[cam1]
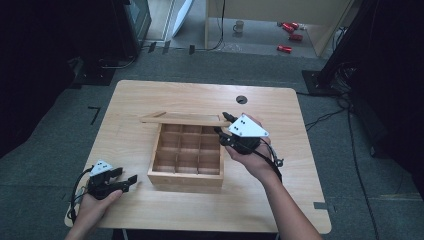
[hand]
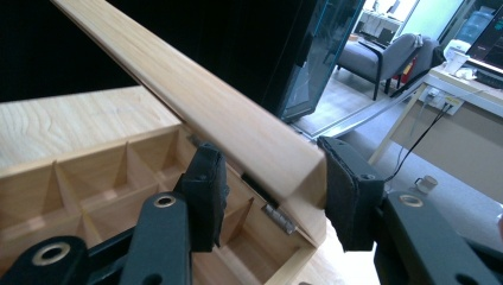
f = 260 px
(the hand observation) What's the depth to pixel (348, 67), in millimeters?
3273
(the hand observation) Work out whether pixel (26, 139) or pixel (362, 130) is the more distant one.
pixel (362, 130)
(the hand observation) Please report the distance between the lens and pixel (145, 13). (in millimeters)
1032
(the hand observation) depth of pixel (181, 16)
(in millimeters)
1172
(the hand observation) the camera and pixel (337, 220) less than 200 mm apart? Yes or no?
yes
